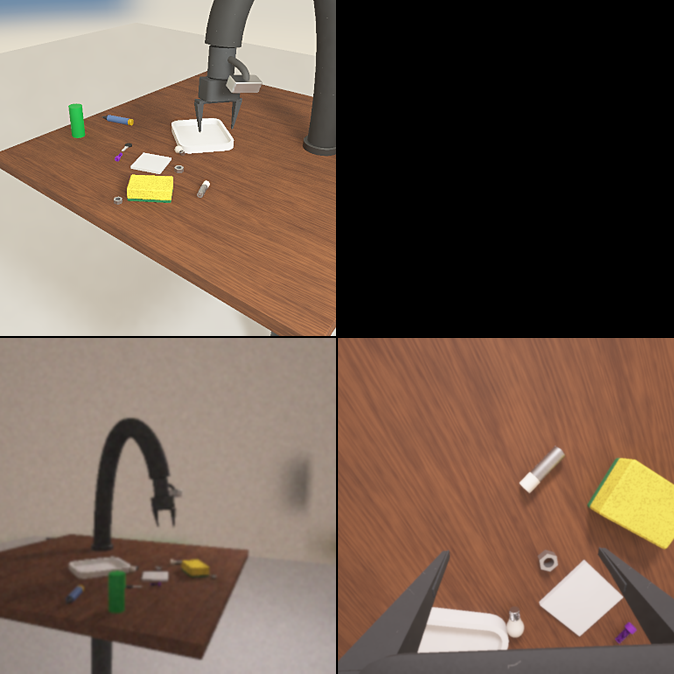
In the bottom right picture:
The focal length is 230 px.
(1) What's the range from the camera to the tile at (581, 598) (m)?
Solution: around 0.274 meters
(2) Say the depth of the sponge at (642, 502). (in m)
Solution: around 0.220 meters
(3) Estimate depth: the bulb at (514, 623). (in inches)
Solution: around 10.2 inches
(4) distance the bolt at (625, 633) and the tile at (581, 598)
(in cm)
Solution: around 8.6 centimeters
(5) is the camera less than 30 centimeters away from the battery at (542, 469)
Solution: yes
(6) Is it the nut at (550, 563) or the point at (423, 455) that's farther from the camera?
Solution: the nut at (550, 563)
